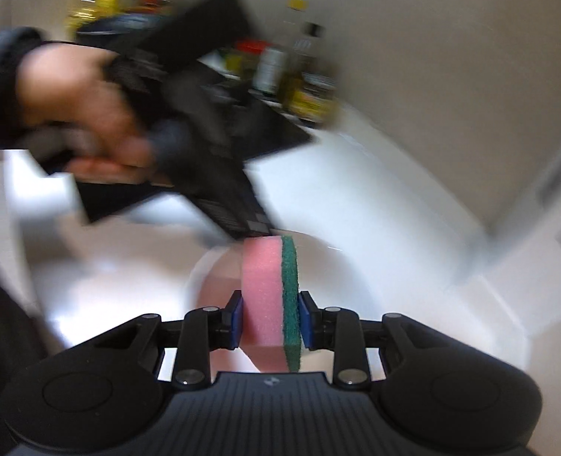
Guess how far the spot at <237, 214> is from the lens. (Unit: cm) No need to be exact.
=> about 15 cm
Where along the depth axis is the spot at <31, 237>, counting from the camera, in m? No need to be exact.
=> about 0.23 m
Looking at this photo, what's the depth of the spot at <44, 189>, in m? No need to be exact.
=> about 0.27 m
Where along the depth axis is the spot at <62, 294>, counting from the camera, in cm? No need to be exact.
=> about 21 cm
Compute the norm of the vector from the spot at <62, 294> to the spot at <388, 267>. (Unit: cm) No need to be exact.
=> about 39 cm
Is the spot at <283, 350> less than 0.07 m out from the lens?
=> no
